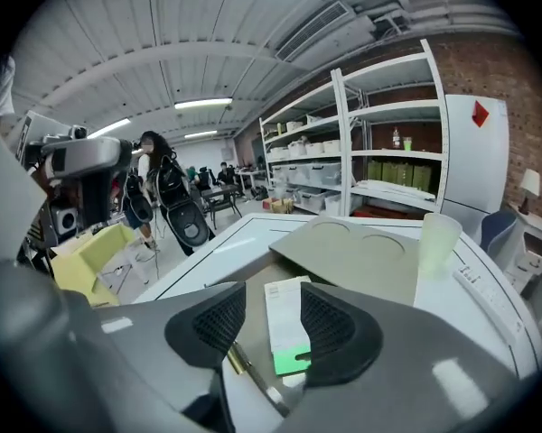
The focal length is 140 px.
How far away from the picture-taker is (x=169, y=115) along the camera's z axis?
8.771 ft

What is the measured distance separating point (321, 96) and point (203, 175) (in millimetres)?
3870

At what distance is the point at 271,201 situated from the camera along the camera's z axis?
9.184ft

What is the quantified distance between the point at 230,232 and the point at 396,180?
1.714m

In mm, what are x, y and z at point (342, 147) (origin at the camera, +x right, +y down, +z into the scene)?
(813, -782, 1345)

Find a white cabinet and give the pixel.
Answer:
(474, 151)

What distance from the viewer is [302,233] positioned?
294 mm

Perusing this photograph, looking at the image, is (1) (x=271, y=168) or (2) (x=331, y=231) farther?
(1) (x=271, y=168)

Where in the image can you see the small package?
[285,322]

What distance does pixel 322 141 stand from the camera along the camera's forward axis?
7.291ft

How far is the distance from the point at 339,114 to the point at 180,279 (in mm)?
1867

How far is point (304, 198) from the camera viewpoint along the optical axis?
82.12 inches

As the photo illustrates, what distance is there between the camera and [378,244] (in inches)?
8.60

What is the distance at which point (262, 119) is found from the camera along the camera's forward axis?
143.92 inches

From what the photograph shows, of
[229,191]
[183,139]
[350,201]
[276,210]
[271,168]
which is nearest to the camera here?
[350,201]

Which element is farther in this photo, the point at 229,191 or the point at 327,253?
the point at 229,191

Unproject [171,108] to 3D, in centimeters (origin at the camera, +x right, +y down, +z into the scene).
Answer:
(-249.2, -269.2, 241.3)

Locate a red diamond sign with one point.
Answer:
(480, 115)

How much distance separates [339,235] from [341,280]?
119 millimetres

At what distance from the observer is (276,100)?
2797 millimetres
